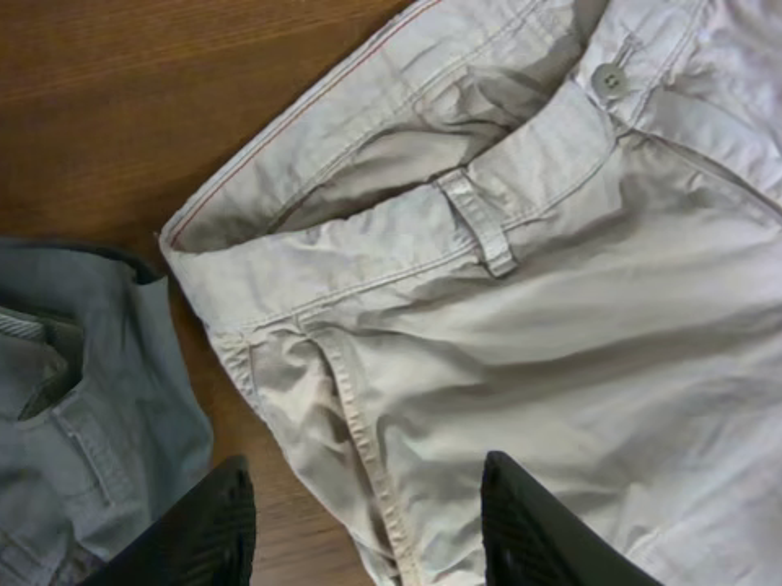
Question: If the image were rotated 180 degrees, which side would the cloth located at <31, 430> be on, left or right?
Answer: right

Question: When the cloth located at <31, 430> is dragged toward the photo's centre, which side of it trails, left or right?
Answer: left

